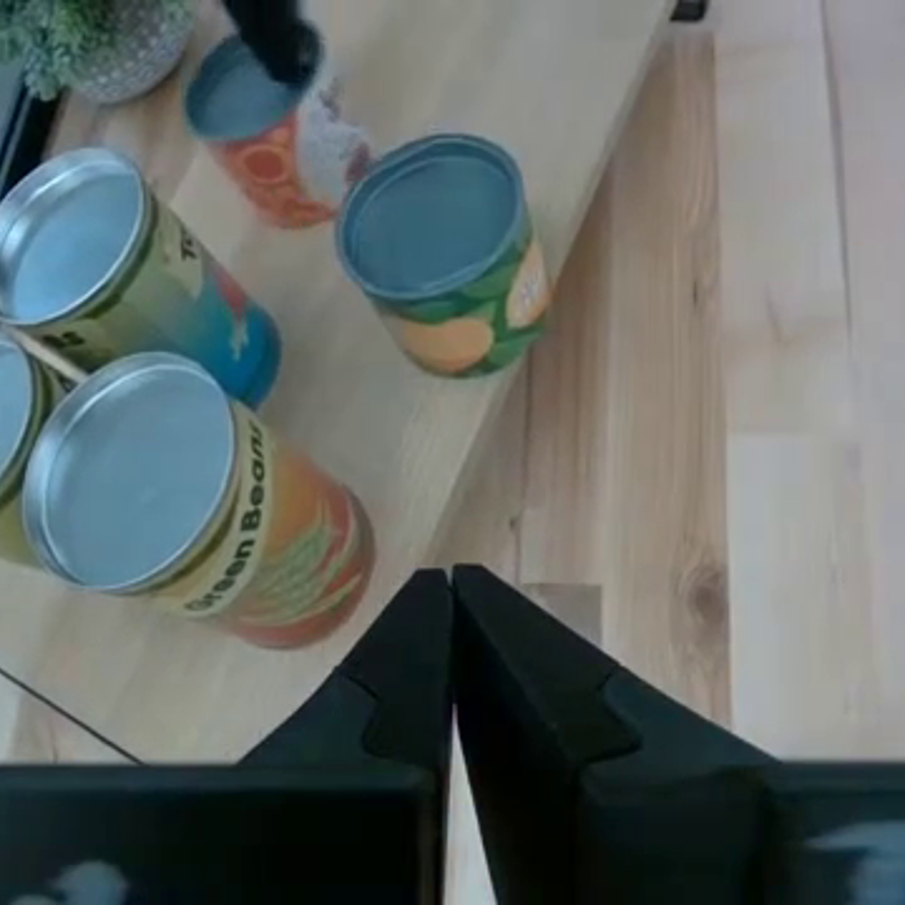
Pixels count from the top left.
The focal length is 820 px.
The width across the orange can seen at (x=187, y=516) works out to 59 millimeters.
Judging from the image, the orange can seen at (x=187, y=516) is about 114 millimeters long.
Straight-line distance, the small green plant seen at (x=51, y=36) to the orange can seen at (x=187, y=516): 345 millimeters.
